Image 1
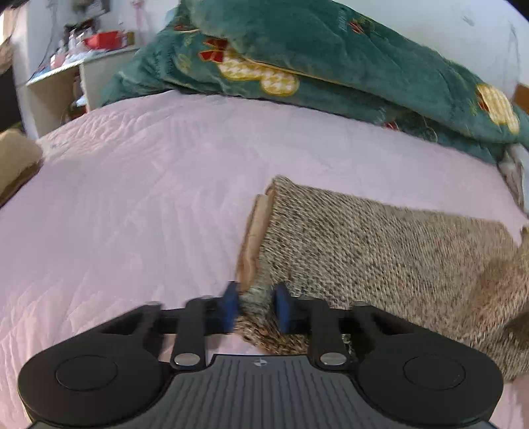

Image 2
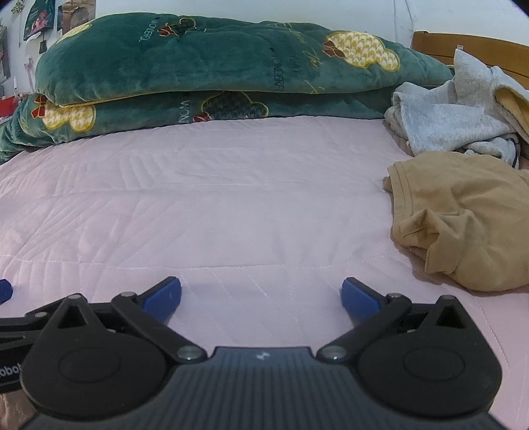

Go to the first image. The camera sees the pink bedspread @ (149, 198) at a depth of 26.3 cm.
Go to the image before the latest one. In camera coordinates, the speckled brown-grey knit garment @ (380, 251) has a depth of 19.3 cm.
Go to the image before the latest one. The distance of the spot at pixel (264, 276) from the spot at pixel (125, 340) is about 11.1 cm.
